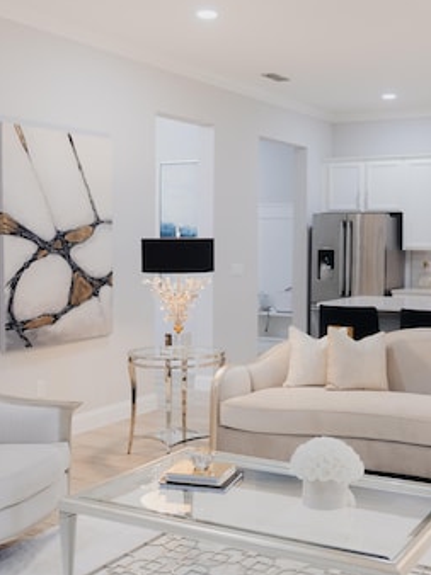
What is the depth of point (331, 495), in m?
2.957
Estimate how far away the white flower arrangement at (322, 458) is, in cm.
293.0
